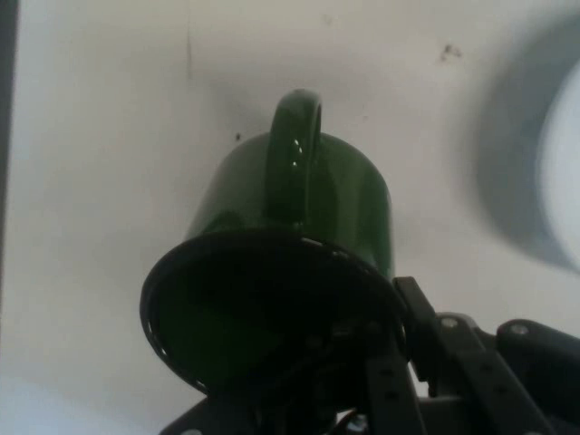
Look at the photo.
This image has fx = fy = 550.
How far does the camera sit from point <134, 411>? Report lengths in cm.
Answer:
43.6 cm
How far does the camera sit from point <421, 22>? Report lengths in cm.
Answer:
28.8 cm
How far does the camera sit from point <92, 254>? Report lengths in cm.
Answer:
39.5 cm
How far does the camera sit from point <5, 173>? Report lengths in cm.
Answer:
39.1 cm
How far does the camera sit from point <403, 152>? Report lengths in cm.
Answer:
31.2 cm
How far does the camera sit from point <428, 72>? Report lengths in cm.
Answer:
29.5 cm
